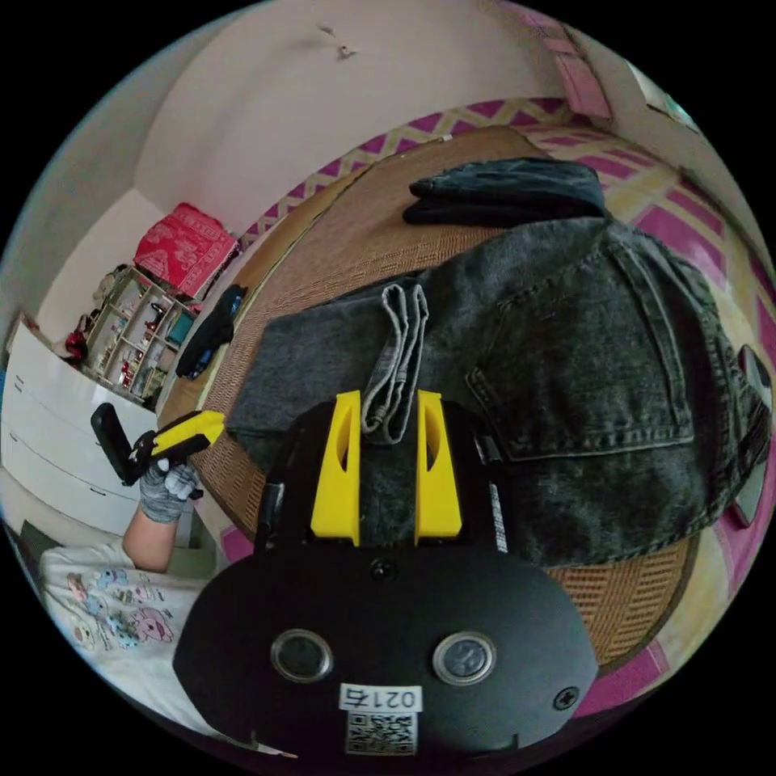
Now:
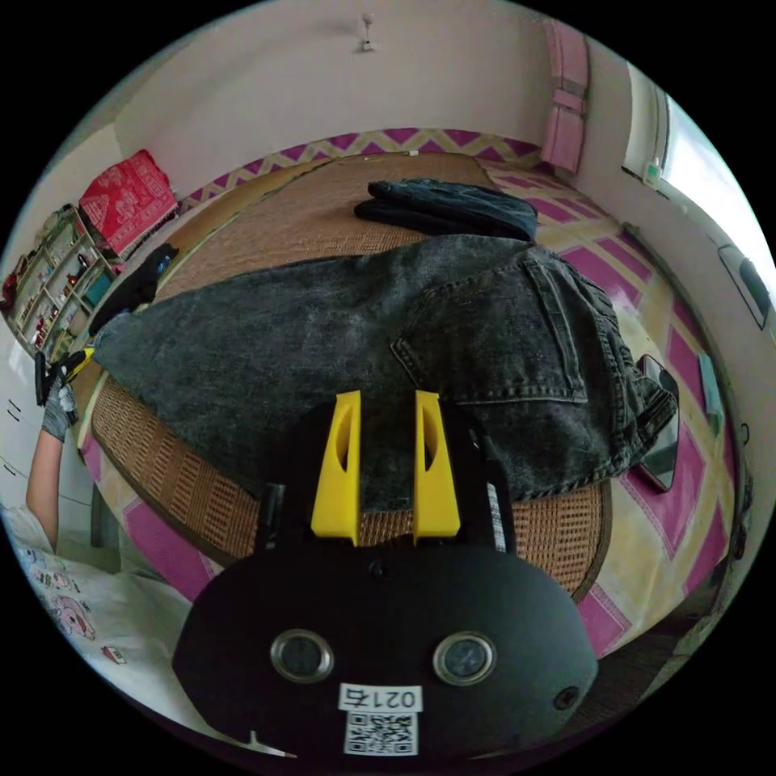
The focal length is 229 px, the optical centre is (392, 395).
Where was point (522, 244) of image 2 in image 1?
[599, 222]
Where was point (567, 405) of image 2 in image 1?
[672, 449]
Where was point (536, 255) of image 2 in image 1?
[619, 235]
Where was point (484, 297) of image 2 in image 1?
[570, 305]
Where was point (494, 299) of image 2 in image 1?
[583, 306]
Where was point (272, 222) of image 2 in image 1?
[327, 246]
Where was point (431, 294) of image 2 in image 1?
[506, 307]
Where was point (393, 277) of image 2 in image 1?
[459, 294]
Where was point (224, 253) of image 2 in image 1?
[288, 287]
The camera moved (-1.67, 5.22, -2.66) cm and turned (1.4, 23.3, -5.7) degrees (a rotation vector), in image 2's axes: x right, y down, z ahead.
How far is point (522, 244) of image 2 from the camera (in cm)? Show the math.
In image 1: (599, 222)
Lens distortion: too large to triangulate
Estimated depth ≈ 26.6 cm
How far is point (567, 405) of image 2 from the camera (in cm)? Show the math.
In image 1: (672, 449)
Lens distortion: too large to triangulate
Estimated depth ≈ 18.9 cm
